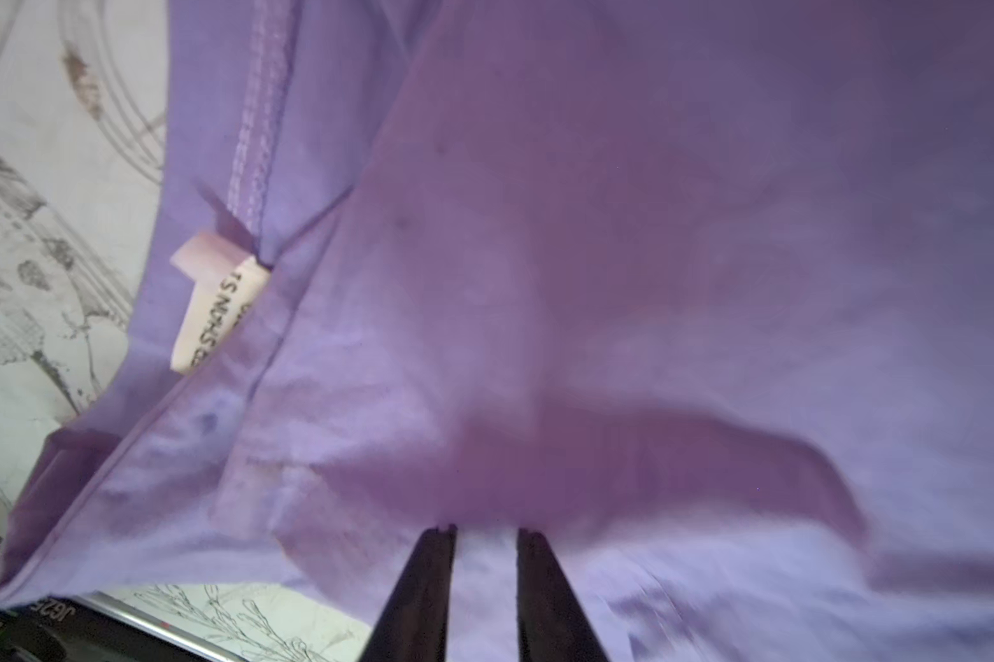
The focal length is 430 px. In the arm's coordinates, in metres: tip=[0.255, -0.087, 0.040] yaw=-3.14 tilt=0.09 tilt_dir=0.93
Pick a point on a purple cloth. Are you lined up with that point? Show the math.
Purple cloth: at (677, 215)
Where the gripper would land: (491, 445)
Offset right in the picture ≈ 0.037 m
Offset up in the picture ≈ 0.063 m
Picture right, in the arm's axes = (cos(yaw), sin(yaw)) = (cos(-3.14), sin(-3.14)) = (-1.000, -0.002)
Picture up, in the arm's axes = (-sin(yaw), cos(yaw)) = (0.002, -1.000)
Move = offset right * picture right + offset up * picture up = 0.037 * (-1.000, -0.002) + 0.063 * (0.002, -1.000) = (-0.037, -0.063) m
Target = tip + move = (0.255, -0.087) + (-0.037, -0.063) = (0.218, -0.150) m
Distance to move = sqrt((-0.037)^2 + (-0.063)^2) = 0.073 m
Lined up (within 0.02 m)? 0.073 >= 0.02, so no
